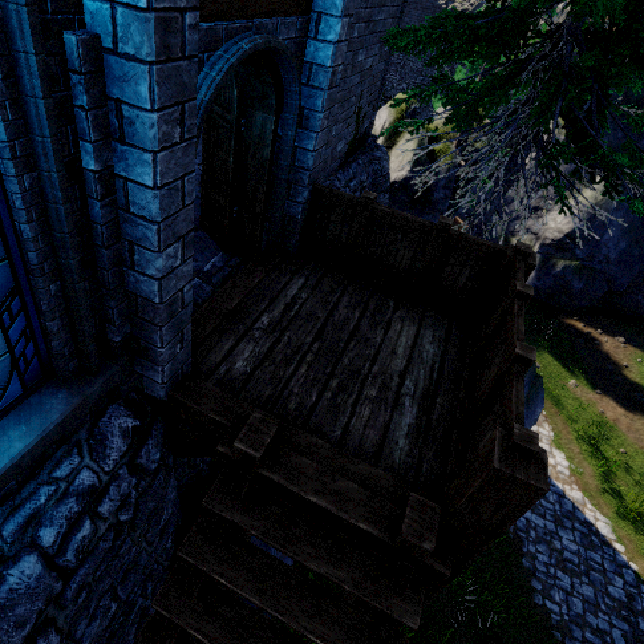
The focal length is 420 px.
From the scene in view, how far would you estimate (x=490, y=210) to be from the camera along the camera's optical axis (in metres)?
7.47

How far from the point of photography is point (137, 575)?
14.7ft

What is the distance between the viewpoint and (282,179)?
5.18m

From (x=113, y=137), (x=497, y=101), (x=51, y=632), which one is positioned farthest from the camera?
(x=497, y=101)

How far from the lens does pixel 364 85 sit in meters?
7.65

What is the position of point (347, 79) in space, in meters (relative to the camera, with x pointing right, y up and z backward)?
(0.39, 3.93, -6.55)

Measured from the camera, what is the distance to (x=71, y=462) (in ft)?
11.4

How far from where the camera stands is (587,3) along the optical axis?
4.11 metres

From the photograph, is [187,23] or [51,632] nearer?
[187,23]

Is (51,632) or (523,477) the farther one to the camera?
(51,632)

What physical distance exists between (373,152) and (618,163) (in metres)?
5.35

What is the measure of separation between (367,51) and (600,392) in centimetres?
1637

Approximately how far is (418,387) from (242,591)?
8.49 feet

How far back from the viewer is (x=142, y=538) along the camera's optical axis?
4.47 metres

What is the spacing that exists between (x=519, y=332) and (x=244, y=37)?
3.50 meters

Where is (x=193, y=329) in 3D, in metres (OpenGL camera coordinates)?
(-1.44, -0.07, -4.61)

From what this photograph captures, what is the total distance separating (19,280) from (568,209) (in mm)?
5571

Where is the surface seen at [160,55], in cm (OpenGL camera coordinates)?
(-87, 143, -208)

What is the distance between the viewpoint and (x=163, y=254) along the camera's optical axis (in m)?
2.92

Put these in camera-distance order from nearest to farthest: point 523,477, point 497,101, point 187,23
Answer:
point 187,23 → point 523,477 → point 497,101

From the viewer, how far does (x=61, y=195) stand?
2247mm

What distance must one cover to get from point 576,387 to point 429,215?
414 inches

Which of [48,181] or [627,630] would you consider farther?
[627,630]
